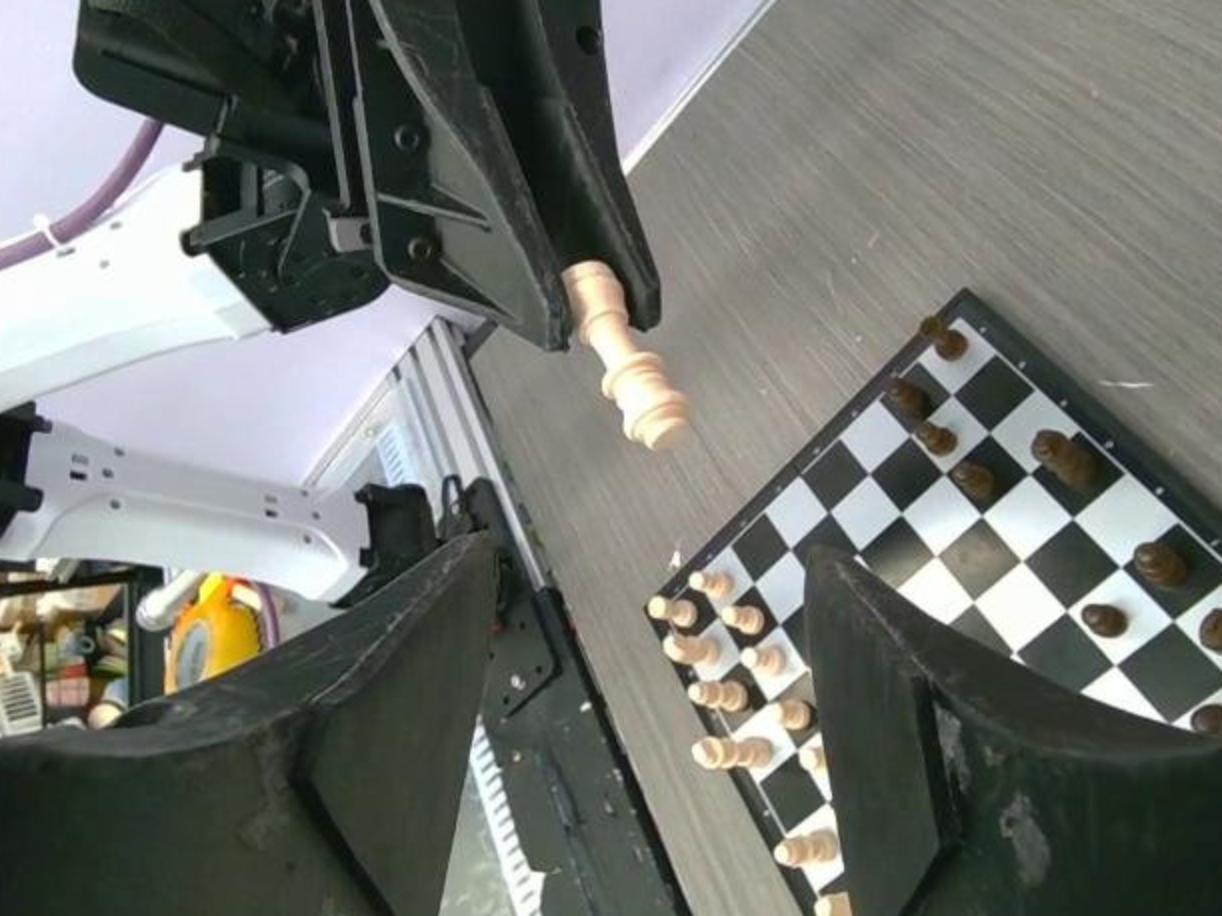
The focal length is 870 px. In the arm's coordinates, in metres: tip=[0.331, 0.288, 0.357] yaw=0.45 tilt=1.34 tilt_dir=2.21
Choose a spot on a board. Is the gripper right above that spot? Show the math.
Board: pixel (1003, 563)
Where the gripper would land: (1109, 720)
Offset right in the picture ≈ -0.033 m
Offset up in the picture ≈ 0.077 m
Picture right, in the arm's axes = (cos(yaw), sin(yaw)) = (cos(0.45), sin(0.45)) = (0.900, 0.435)
Picture up, in the arm's axes = (-sin(yaw), cos(yaw)) = (-0.435, 0.900)
Move = offset right * picture right + offset up * picture up = -0.033 * (0.900, 0.435) + 0.077 * (-0.435, 0.900) = (-0.063, 0.055) m
New position = tip + move = (0.331, 0.288) + (-0.063, 0.055) = (0.268, 0.343) m
Length of the move = sqrt((-0.063)^2 + 0.055^2) = 0.084 m
Lined up (within 0.02 m)? 0.084 >= 0.02, so no
